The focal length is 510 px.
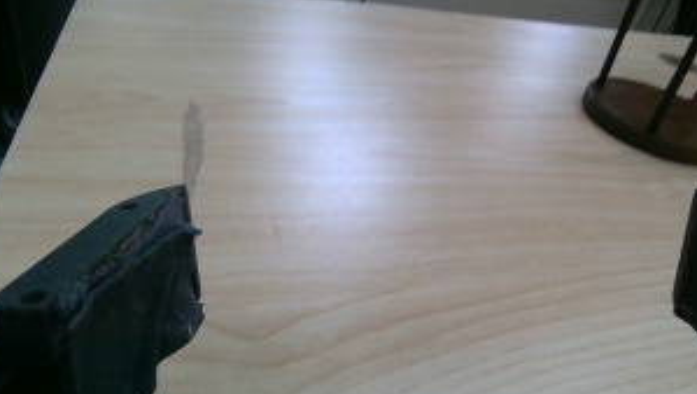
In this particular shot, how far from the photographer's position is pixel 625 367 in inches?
7.08

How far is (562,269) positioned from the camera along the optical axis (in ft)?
0.717

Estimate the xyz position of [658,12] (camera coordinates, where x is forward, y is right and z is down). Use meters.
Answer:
(1.627, 1.045, -0.622)

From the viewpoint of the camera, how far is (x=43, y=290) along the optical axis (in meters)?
0.062

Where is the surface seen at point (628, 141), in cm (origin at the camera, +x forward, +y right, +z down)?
(32.5, 18.7, -3.7)

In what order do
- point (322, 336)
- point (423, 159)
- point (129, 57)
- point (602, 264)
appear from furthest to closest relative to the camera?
point (129, 57) → point (423, 159) → point (602, 264) → point (322, 336)

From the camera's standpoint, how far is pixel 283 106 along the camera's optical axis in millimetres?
295

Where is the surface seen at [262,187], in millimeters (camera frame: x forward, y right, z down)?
(233, -39, -4)

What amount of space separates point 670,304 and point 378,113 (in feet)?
0.601

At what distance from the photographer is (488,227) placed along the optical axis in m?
0.234

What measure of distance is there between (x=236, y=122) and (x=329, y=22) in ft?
0.596

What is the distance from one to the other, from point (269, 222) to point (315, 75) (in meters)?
0.149

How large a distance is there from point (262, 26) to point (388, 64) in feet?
0.328

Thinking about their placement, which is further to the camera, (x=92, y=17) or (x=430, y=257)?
(x=92, y=17)

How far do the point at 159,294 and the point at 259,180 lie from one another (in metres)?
0.160

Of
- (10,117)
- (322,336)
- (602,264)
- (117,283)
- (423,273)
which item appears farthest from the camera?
(10,117)

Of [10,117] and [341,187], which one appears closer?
[341,187]

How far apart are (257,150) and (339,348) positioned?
0.120m

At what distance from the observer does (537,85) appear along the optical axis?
15.13 inches

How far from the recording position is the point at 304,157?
0.257 meters

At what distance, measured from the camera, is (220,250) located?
199 millimetres

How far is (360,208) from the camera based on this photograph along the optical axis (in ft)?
0.759
